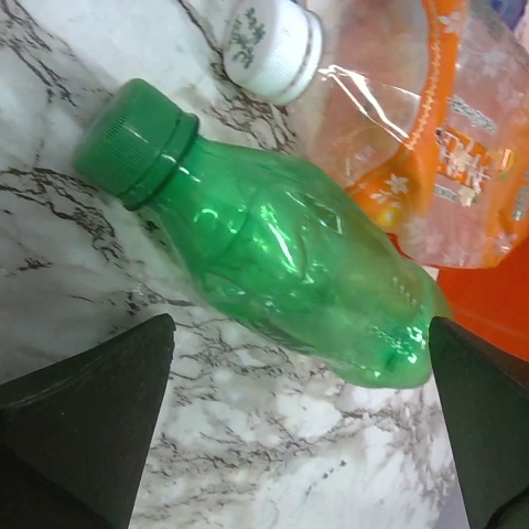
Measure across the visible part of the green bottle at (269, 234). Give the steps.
Actual size ≈ 5.6 cm
Edge pixels: (222, 312), (312, 164)
Apparent size = sqrt((312 - 222)^2 + (312 - 164)^2) = 173 px
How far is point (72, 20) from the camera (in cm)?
11.0
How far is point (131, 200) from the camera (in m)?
0.11
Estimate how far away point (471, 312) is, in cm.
32.7
